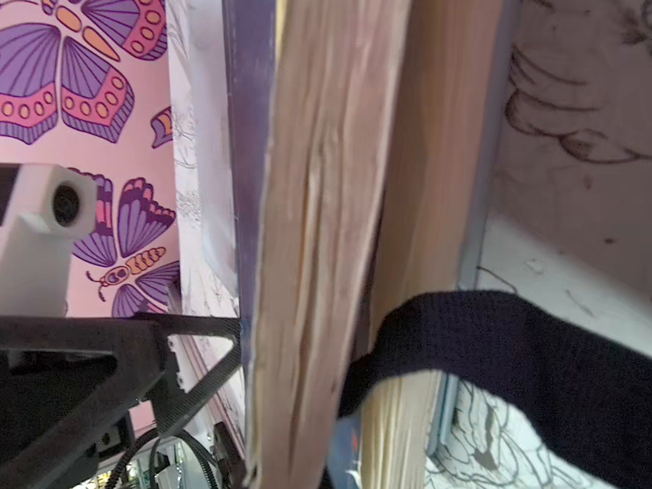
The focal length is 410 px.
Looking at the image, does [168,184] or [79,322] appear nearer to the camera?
[79,322]

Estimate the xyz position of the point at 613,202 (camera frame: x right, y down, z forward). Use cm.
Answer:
(6.4, -0.9, 10.0)

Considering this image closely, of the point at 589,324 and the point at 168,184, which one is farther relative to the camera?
the point at 168,184

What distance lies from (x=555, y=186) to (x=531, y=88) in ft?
0.078

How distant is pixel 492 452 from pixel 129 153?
17.83 inches

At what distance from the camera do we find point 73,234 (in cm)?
19.3

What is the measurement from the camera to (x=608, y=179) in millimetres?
100

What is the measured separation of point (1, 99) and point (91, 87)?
0.082 metres

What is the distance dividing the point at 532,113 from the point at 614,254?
1.45 inches

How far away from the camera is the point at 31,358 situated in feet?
0.423

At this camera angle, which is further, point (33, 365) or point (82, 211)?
point (82, 211)

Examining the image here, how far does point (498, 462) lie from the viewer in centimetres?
13.9

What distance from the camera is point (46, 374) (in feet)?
0.416

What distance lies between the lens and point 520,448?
0.432ft

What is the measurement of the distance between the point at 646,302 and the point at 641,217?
0.018 metres

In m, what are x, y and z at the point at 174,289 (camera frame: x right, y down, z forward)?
(-0.220, 0.061, 0.565)

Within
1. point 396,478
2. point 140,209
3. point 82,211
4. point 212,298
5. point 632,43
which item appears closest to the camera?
point 632,43

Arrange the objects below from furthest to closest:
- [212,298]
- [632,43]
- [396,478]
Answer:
1. [212,298]
2. [396,478]
3. [632,43]

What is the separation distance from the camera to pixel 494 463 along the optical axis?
5.55 inches

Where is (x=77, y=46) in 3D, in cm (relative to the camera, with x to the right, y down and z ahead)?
(-24.6, -18.1, 37.8)

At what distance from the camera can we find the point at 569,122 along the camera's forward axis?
0.105 meters

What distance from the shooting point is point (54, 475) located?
0.368 feet

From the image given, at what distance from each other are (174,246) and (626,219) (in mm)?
532
